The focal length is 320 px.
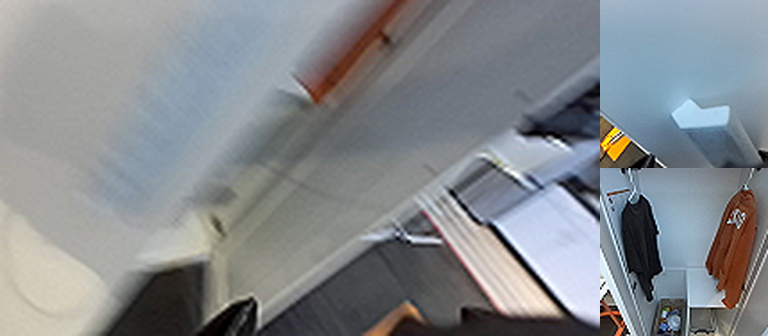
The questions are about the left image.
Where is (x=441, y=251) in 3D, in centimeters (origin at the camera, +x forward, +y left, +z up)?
(246.4, -112.0, -57.9)

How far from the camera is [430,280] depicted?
6.876 ft

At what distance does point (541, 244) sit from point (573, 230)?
281mm

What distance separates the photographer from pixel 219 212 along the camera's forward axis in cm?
116.6

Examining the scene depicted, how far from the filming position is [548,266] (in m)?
2.929

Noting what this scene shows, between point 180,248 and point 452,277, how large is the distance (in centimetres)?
197.9

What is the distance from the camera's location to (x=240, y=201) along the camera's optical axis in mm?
1114

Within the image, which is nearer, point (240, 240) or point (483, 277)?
point (240, 240)

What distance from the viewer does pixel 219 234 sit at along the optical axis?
1172mm

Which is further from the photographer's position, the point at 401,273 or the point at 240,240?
the point at 401,273

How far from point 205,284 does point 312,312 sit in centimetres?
49.4

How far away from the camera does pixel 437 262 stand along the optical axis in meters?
2.315

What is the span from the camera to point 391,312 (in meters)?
1.666

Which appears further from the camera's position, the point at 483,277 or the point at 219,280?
the point at 483,277

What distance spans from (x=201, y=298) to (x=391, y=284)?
3.741 feet

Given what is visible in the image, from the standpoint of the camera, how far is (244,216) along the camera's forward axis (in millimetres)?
1114

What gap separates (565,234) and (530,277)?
1.653ft

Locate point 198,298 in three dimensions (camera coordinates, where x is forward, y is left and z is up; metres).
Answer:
(1.125, 0.343, -0.428)

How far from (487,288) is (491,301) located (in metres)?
0.131

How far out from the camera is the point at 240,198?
111.2cm

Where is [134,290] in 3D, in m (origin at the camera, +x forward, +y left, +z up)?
(1.007, 0.511, -0.361)
